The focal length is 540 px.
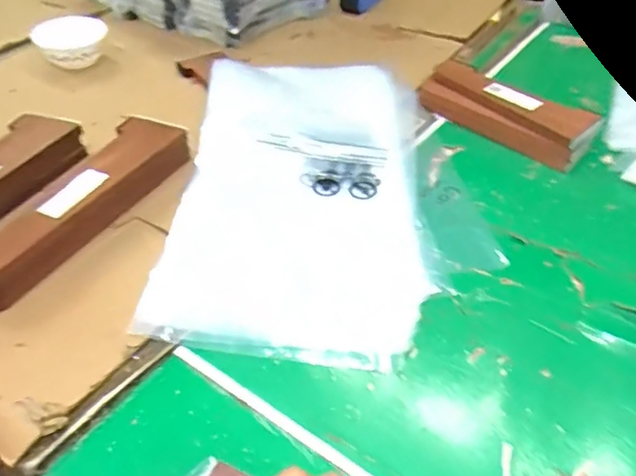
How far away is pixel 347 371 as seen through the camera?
47.9cm

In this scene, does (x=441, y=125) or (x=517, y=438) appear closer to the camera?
(x=517, y=438)

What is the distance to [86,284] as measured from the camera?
556 millimetres

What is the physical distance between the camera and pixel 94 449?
429 millimetres

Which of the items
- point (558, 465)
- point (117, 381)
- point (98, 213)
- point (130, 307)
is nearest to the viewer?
point (558, 465)

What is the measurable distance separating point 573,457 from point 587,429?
0.03 m

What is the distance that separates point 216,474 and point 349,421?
0.14m

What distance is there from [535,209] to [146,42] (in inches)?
25.02

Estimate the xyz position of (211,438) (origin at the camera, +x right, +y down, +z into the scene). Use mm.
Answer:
(-86, 162, 436)

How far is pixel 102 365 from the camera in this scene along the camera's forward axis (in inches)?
18.76

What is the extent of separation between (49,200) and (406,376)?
41.8 cm

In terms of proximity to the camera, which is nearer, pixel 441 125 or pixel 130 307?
pixel 130 307

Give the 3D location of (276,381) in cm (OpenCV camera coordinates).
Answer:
(-3.7, 12.7, 47.5)

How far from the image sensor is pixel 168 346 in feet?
1.64

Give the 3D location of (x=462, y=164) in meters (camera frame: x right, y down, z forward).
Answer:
(0.186, -0.095, 0.695)

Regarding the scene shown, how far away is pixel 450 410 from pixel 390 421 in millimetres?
51

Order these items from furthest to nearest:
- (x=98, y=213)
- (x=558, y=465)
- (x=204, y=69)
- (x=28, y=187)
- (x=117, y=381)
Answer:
(x=204, y=69), (x=28, y=187), (x=98, y=213), (x=117, y=381), (x=558, y=465)

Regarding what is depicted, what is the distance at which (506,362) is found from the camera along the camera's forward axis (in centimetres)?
48.1

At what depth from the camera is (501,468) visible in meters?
0.41

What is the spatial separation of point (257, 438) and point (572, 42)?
84.4 centimetres

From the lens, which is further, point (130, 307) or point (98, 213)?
point (98, 213)

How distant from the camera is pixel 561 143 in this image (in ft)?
2.20

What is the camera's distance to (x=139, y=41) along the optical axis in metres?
0.86
